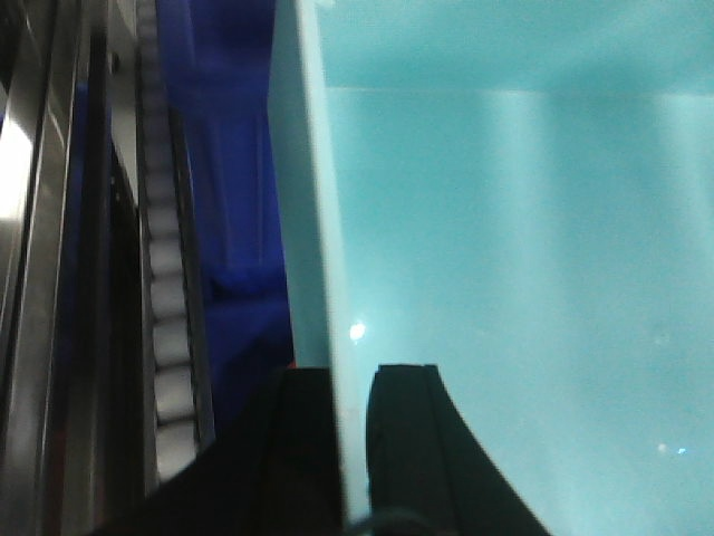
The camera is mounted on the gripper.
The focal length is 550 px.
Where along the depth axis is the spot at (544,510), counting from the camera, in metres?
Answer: 0.200 metres
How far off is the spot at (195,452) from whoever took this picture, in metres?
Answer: 0.347 metres
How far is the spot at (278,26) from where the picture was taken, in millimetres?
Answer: 158 millimetres
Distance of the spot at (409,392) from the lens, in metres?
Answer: 0.095 metres
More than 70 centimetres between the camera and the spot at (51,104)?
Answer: no
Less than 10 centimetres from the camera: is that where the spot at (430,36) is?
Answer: no
